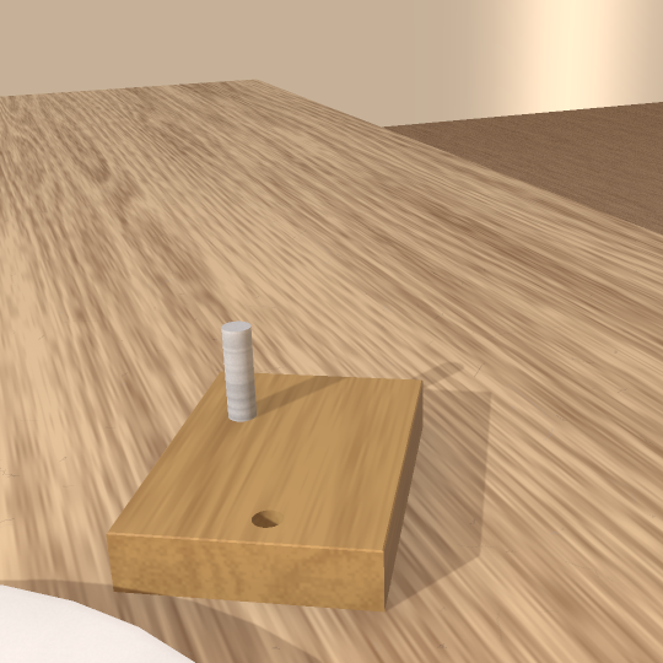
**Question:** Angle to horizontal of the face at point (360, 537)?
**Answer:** about 0°

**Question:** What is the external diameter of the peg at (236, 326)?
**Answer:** about 0.01 meters

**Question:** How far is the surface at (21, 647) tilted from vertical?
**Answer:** about 74°

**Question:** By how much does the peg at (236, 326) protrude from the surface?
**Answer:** about 0.04 meters

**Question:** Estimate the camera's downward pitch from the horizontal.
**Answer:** about 21°

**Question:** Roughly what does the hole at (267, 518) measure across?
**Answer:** about 0.01 meters

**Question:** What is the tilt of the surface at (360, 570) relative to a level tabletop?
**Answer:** about 90°

